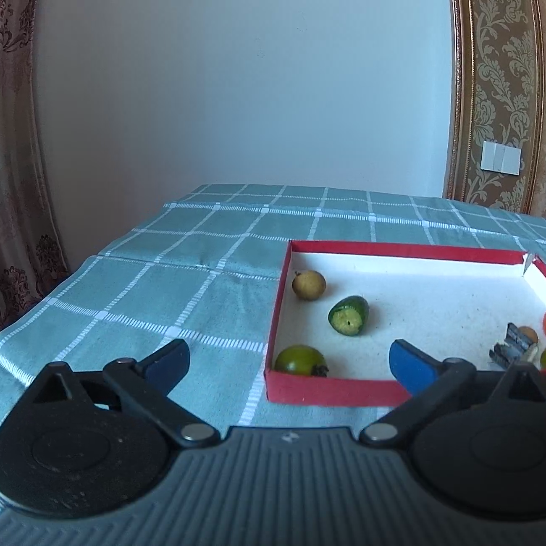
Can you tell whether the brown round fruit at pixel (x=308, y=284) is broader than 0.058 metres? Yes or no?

no

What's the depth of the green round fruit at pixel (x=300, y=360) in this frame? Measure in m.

0.191 metres

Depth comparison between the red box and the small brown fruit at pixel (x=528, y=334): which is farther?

the small brown fruit

